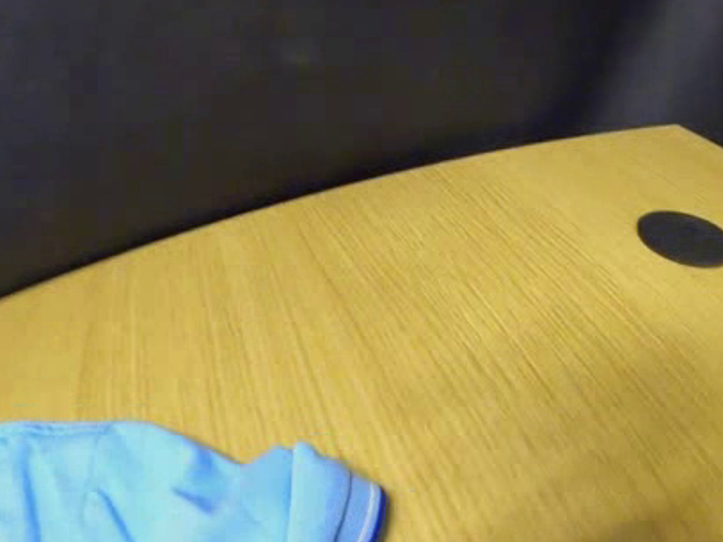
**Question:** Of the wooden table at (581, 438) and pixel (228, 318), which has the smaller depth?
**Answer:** The wooden table at (581, 438) sits closer.

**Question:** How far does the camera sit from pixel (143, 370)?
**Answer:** 23cm or so.

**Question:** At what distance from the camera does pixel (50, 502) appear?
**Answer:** Around 18cm.

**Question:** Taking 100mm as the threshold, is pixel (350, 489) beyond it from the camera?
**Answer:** yes

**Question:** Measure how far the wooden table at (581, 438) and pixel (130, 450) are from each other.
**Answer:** My estimate is 17cm.

